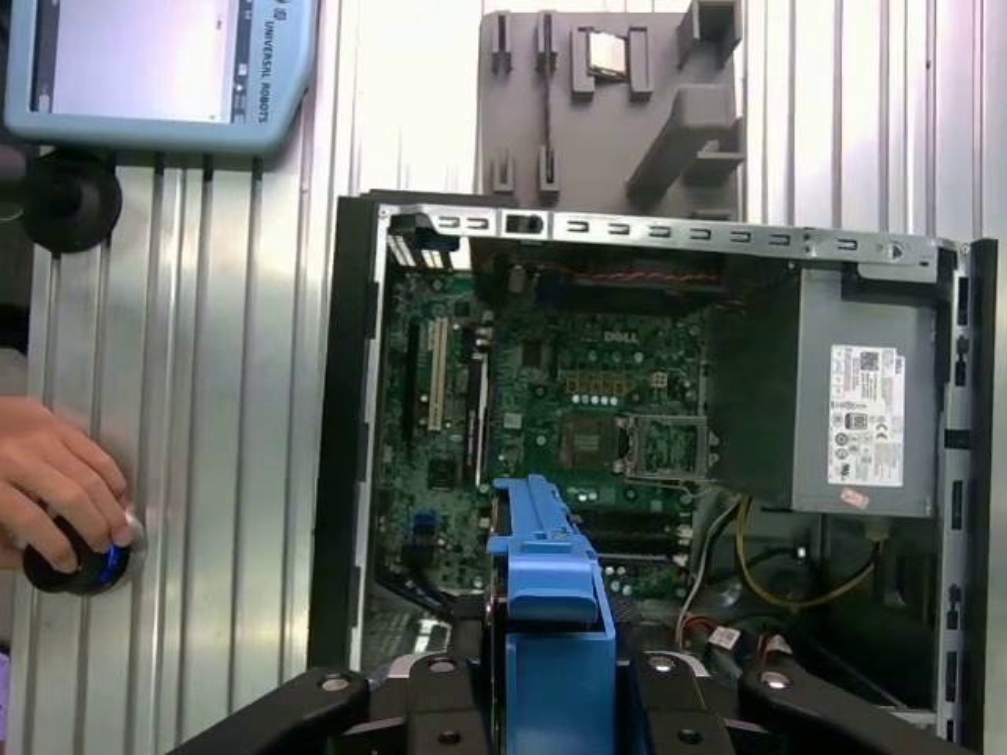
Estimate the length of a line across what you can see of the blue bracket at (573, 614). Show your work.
Physical size: about 2.0 cm
Endpoints: (509, 620), (609, 611)
Apparent size = sqrt((609 - 509)^2 + (620 - 611)^2) = 100 px
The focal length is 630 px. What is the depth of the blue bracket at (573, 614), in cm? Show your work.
Distance = focal length * physical size / apparent size = 630 * 2.0 / 100 = 12.6 cm
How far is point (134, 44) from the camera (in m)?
0.48
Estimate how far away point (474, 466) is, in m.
0.41
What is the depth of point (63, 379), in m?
0.50
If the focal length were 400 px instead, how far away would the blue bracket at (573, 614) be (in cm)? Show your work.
Distance = focal length * physical size / apparent size = 400 * 2.0 / 100 = 8.0 cm
